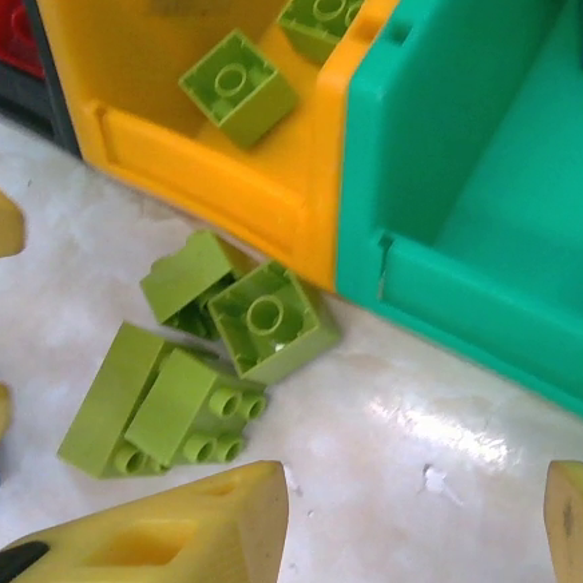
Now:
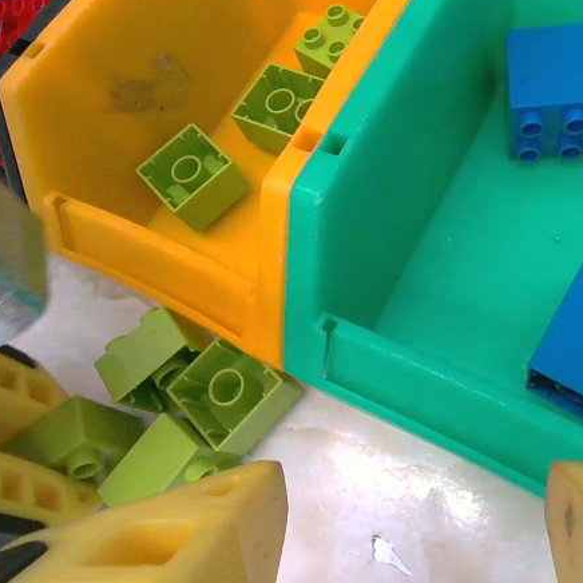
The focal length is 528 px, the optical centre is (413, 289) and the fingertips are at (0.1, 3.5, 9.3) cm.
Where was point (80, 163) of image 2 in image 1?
[121, 72]
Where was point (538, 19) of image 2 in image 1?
out of view
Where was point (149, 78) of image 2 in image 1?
out of view
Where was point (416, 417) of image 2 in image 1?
[477, 343]
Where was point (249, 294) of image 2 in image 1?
[299, 209]
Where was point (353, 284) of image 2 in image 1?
[411, 199]
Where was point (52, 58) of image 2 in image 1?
out of view
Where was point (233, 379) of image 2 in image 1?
[271, 309]
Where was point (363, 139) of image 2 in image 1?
[429, 28]
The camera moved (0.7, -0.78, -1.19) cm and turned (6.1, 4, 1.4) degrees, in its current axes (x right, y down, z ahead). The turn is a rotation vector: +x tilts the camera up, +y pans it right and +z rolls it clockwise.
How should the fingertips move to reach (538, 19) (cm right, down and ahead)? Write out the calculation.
Match in image 1: out of view, so can't triangulate
Depth by eye ≈ 20.4 cm
Right of the camera = (x − centre x) × depth ÷ focal length = (538 − 413) × 20.4 ÷ 528 = 4.8 cm
Down from the camera = (y − centre y) × depth ÷ focal length = (19 − 289) × 20.4 ÷ 528 = -10.4 cm
Offset = (right, down, depth) − fingertips = (4.8, -10.4, 20.4) − (0.1, 3.5, 9.3) = (4.7, -13.9, 11.1) cm
Between the fingers? no
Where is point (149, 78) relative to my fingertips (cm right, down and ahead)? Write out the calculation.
Match in image 1: out of view, so can't triangulate
Depth by eye ≈ 21.2 cm
Right of the camera ≈ -10.7 cm
Down from the camera ≈ -8.6 cm
Offset = (right, down, depth) − fingertips = (-10.7, -8.6, 21.2) − (0.1, 3.5, 9.3) = (-10.8, -12.1, 11.9) cm
Between the fingers? no
